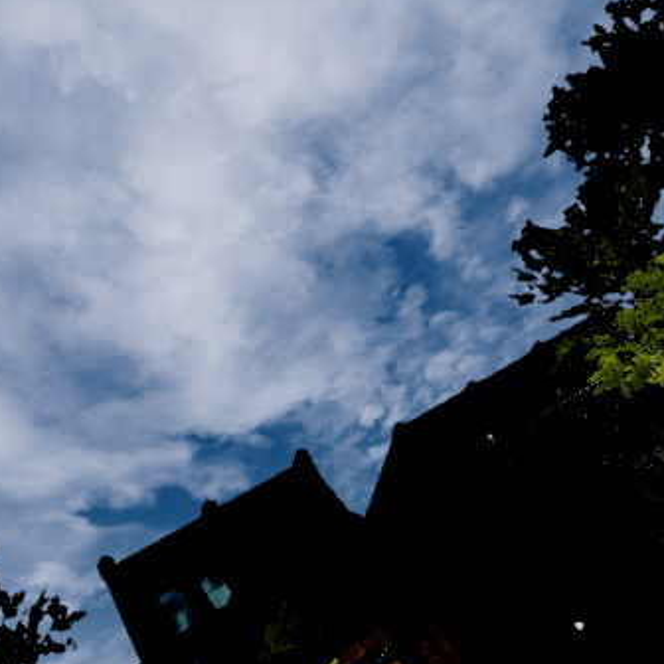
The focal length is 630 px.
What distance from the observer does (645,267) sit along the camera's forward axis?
49.1 ft

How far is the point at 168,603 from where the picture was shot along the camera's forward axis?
2396 centimetres

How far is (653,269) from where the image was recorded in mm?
14229

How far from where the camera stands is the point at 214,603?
24244mm

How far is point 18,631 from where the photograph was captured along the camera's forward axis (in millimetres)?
10347

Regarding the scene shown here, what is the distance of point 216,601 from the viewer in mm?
24311

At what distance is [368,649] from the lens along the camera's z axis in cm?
2373
